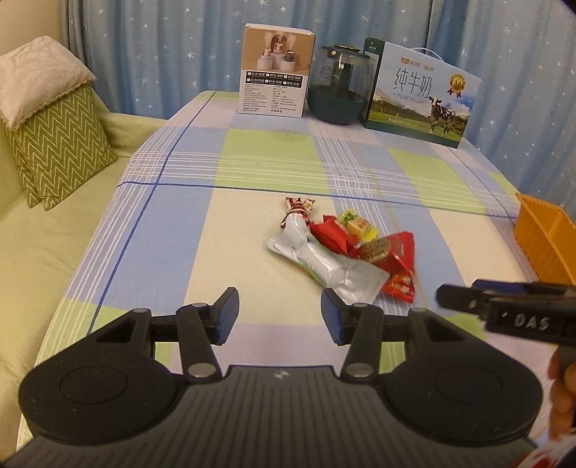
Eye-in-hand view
Query: What's the z-distance of the silver pouch at x=326, y=265 from the camera? Use centimeters. Return JSON.
Result: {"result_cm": 23.1}
Query: Figure out whether the white product box at x=275, y=70 or the green zigzag cushion at x=59, y=144 is nearer the camera. Return JSON.
Result: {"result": "white product box"}
Query: How far into the scene is the yellow candy at x=360, y=225, counting from the camera? Use centimeters. Return JSON.
Result: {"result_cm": 28.8}
Query: Can you tell how far the milk carton box at x=419, y=95 is from the camera? Use centimeters. Return JSON.
Result: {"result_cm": 48.6}
Query: Which sits closer to the camera, the surface at x=163, y=229 or the surface at x=504, y=310, in this frame? Return JSON.
Result: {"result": "surface at x=504, y=310"}
Query: How much distance separates the camera from the surface at x=179, y=355? Use centimeters. Return JSON.
Result: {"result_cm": 17.4}
Query: What is the depth value of the surface at x=283, y=275? Use centimeters. Return JSON.
Result: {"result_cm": 24.3}
